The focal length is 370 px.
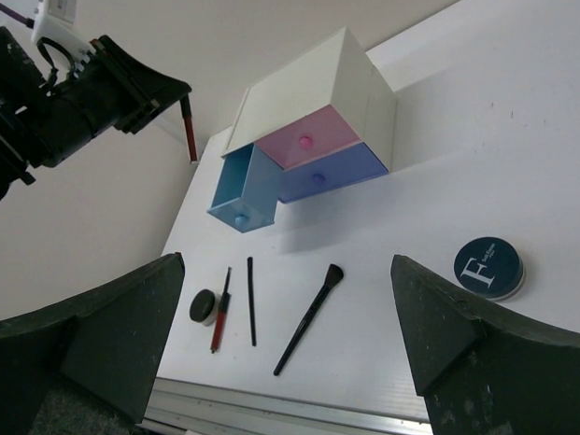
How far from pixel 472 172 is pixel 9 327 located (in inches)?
19.41

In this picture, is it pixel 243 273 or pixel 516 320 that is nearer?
pixel 516 320

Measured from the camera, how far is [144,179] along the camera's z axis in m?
1.053

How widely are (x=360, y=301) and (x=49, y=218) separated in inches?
30.02

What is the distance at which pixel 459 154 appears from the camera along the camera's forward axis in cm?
49.2

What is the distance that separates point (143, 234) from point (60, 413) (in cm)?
100.3

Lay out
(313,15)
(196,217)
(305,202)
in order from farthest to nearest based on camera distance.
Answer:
(196,217) → (313,15) → (305,202)

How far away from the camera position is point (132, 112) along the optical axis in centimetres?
41.8

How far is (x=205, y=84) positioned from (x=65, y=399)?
1004mm

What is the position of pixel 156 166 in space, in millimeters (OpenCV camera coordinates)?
(-394, -150, 1091)

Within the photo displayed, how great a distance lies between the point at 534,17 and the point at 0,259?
1.072 meters

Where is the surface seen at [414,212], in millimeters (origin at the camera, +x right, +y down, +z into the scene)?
(169, -7, 494)

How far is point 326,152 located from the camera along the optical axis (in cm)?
55.0

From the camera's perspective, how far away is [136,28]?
871 mm

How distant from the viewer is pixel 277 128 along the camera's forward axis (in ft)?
1.735

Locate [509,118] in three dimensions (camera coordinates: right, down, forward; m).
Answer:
(0.287, -0.130, 0.466)

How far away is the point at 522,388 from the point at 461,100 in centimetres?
56.2

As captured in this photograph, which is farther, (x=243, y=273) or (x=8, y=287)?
(x=8, y=287)

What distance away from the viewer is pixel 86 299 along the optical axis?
96 mm

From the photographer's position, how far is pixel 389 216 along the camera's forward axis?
51.9 centimetres

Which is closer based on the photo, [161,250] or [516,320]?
[516,320]

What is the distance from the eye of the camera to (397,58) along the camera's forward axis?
702 millimetres

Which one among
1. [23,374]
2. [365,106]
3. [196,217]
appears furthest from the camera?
[196,217]
